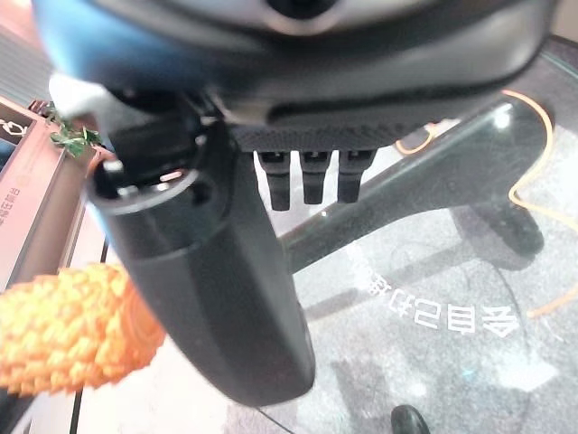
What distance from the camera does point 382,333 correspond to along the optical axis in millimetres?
611

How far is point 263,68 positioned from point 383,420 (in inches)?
26.97

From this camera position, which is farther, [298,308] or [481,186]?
[481,186]

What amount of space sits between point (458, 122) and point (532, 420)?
1.615 ft

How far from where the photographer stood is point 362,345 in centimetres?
62.9

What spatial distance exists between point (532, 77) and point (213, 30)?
37.7cm

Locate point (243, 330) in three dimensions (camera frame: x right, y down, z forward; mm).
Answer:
(-10, 24, 62)

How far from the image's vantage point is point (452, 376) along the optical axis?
1.681 feet

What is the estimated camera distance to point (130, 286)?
5.14 inches

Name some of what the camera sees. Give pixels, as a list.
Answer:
- pineapple [63,329]

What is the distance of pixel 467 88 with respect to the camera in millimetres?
46

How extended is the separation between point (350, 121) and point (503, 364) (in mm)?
623

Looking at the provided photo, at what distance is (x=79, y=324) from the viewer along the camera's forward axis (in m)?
0.125

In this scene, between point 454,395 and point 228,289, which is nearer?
point 228,289

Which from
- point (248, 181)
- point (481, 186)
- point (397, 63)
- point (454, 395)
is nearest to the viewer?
point (397, 63)

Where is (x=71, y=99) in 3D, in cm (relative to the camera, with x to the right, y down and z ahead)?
(-3.7, -2.1, 4.6)

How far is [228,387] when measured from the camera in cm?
7.3

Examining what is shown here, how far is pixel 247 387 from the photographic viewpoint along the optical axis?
73 millimetres
